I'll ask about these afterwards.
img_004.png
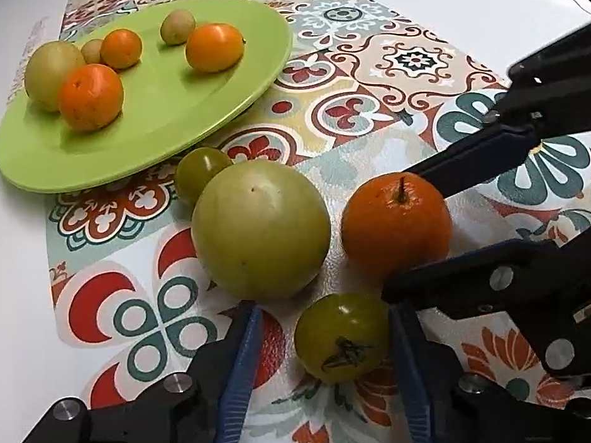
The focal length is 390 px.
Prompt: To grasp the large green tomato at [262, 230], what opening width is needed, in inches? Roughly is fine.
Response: Approx. 2 inches

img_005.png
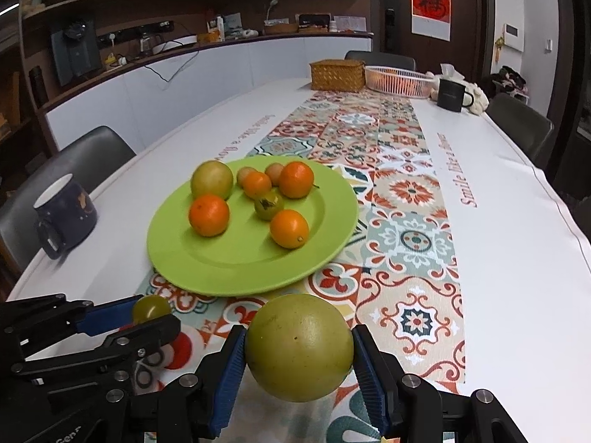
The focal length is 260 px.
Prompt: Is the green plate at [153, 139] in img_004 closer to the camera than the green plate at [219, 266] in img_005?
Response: Yes

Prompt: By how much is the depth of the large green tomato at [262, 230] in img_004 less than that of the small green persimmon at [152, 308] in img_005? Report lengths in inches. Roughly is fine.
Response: 1 inch

